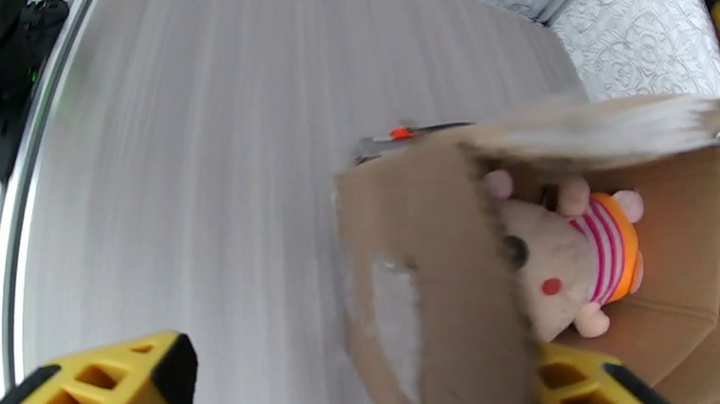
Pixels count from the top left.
Input: Quick check: fingertips to the plush doll, along the approach axis, how far?
Output: 6.5 centimetres
Input: Tell me the sideways distance I'd have to cover to line up with the plush doll.
Output: 11.7 centimetres right
